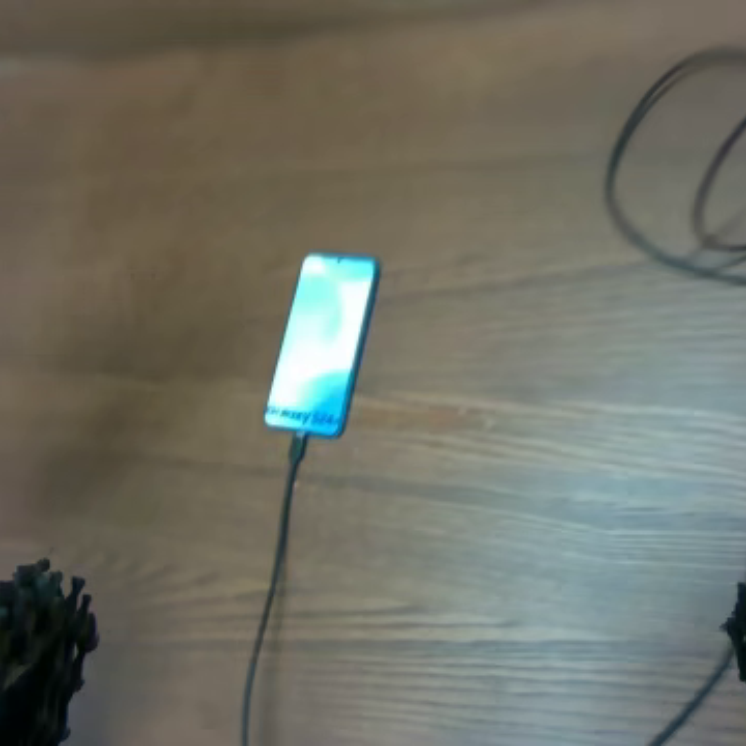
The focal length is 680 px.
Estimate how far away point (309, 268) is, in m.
0.604
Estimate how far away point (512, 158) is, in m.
0.579
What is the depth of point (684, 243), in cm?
51.4
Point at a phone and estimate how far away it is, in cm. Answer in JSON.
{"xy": [338, 278], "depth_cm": 59.2}
